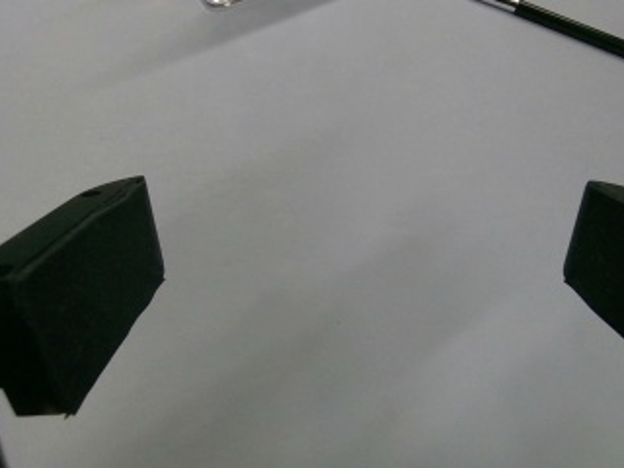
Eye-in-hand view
The distance from the camera to pixel (465, 424) is one hundred forty millimetres.
The distance from the camera to pixel (513, 373) is one hundred forty-eight millimetres.
The distance from the camera to pixel (543, 94) is two hundred thirteen millimetres.
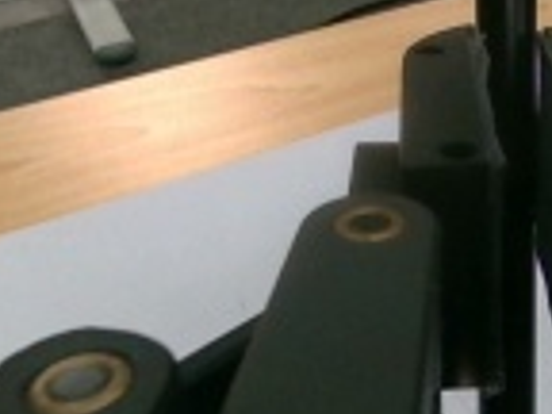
The distance from the camera to pixel (373, 270) is seventy-two millimetres.
The distance from the camera to pixel (178, 270) is three hundred seventeen millimetres.
The distance from the camera to pixel (400, 13) is four hundred sixty-five millimetres.
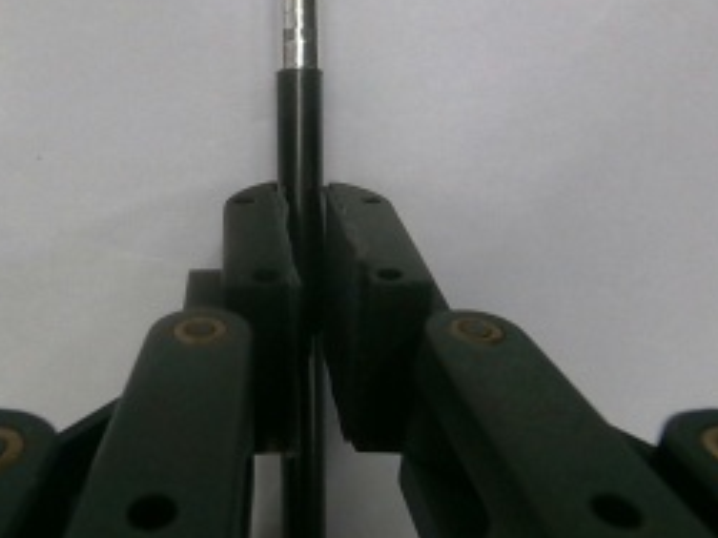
The distance from the camera to pixel (127, 316) is one hundred three millimetres.
The distance from the camera to pixel (653, 373) is one hundred twenty millimetres.
The distance from the camera to pixel (467, 27) is one hundred thirteen millimetres.
